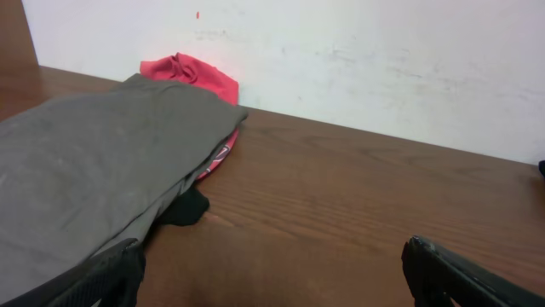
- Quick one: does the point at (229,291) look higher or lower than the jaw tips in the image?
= lower
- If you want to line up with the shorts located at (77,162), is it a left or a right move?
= left
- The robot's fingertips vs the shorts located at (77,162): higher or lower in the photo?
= lower
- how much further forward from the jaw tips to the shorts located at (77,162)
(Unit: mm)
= 206
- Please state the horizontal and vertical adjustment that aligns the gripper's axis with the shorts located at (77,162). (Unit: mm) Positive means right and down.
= [-226, 75]
